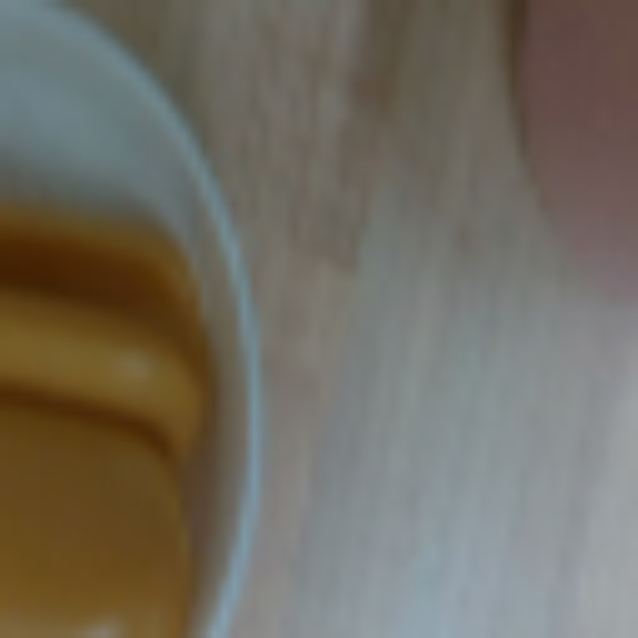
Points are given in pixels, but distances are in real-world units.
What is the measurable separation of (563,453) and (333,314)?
0.06m

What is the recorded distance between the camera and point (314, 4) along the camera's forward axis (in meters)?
0.28

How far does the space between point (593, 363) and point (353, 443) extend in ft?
0.19

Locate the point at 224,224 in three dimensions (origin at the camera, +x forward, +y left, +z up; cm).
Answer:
(26.8, 2.1, 1.6)

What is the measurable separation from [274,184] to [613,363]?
0.09 m

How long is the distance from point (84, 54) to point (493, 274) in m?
0.10

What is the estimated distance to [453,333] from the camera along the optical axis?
29.4cm

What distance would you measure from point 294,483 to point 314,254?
0.136 feet

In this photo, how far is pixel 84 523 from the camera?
0.24m

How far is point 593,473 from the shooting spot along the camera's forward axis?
299mm

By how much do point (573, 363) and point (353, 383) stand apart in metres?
0.05

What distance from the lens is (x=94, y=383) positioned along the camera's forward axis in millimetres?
251

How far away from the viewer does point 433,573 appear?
0.981ft

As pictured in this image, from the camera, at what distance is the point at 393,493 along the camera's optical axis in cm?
29.7

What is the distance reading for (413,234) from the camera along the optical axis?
0.29 m

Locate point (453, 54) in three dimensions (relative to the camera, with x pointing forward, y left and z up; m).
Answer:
(0.287, -0.032, 0.046)

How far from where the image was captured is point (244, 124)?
285 millimetres

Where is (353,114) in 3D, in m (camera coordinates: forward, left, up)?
(0.287, -0.008, 0.036)
